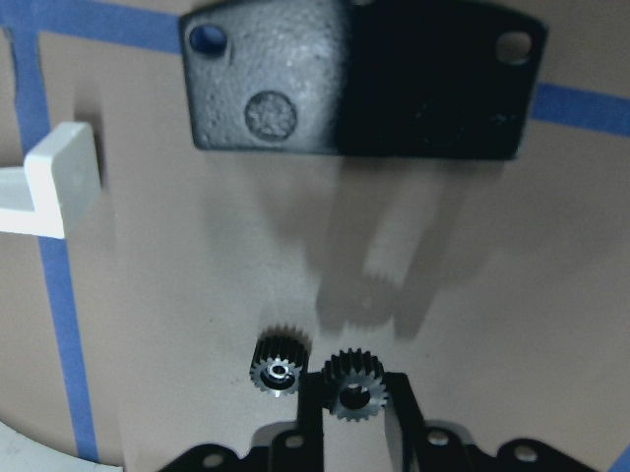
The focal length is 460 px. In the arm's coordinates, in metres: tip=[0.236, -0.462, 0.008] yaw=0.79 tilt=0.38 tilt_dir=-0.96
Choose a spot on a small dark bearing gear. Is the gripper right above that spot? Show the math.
Small dark bearing gear: pixel (351, 390)
Spot straight below the gripper: (353, 401)
Offset right in the image ≈ 0.000 m
Offset up in the image ≈ 0.010 m
Image right, in the arm's axes = (cos(yaw), sin(yaw)) = (cos(0.79), sin(0.79)) = (0.704, 0.710)
Image up, in the arm's axes = (-sin(yaw), cos(yaw)) = (-0.710, 0.704)
Move = offset right · image right + offset up · image up = 0.000 · (0.704, 0.710) + 0.010 · (-0.710, 0.704) = (-0.007, 0.007) m
Goal = tip + move = (0.236, -0.462) + (-0.007, 0.007) = (0.229, -0.455) m
Distance to move = √((-0.007)² + 0.007²) = 0.010 m
Lined up (within 0.02 m)? 0.010 < 0.02, so yes
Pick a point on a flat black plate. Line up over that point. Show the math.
Flat black plate: pixel (353, 85)
Spot straight below the gripper: (353, 401)
Offset right in the image ≈ -0.001 m
Offset up in the image ≈ 0.106 m
Image right, in the arm's axes = (cos(yaw), sin(yaw)) = (cos(0.79), sin(0.79)) = (0.704, 0.710)
Image up, in the arm's axes = (-sin(yaw), cos(yaw)) = (-0.710, 0.704)
Move = offset right · image right + offset up · image up = -0.001 · (0.704, 0.710) + 0.106 · (-0.710, 0.704) = (-0.076, 0.074) m
Goal = tip + move = (0.236, -0.462) + (-0.076, 0.074) = (0.160, -0.388) m
Distance to move = √((-0.076)² + 0.074²) = 0.106 m
Lined up before the move (within 0.02 m)? 0.106 ≥ 0.02, so no
